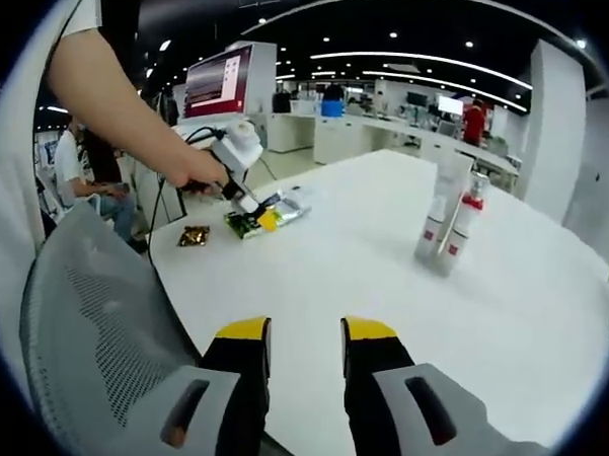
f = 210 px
Can you tell me whether pixel (299, 212) or pixel (412, 66) is closer to the camera? -> pixel (299, 212)
Need depth of the gold wrapper at (194, 236) from the camera. (Unit: millimetres) Number only. -> 376
For pixel (302, 386) and pixel (478, 245), whose distance to the camera is larger? -> pixel (478, 245)
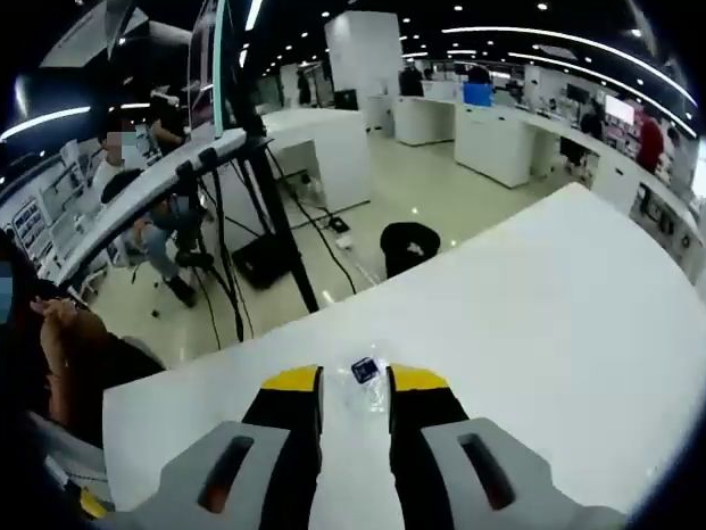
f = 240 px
Can you tell me whether pixel (372, 338) or the tripod at (256, 165) is closer to the camera? -> pixel (372, 338)
Need depth of pixel (357, 365) from the camera. (Unit: millimetres) Number only. -> 208
For pixel (158, 196) and pixel (325, 139), whose distance to the camera is larger? -> pixel (325, 139)
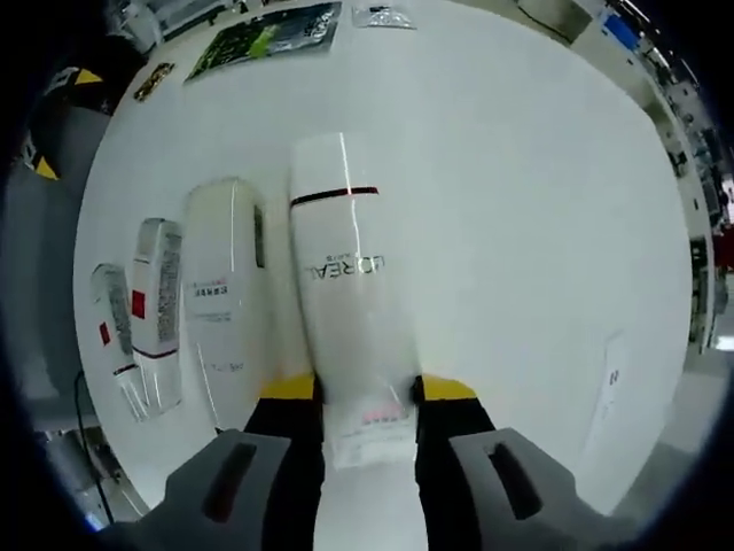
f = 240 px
Need depth of pixel (403, 121) from the camera. (Unit: millimetres) Number only. -> 133
For pixel (418, 342) and pixel (240, 449), whose distance to the camera is larger? -> pixel (418, 342)
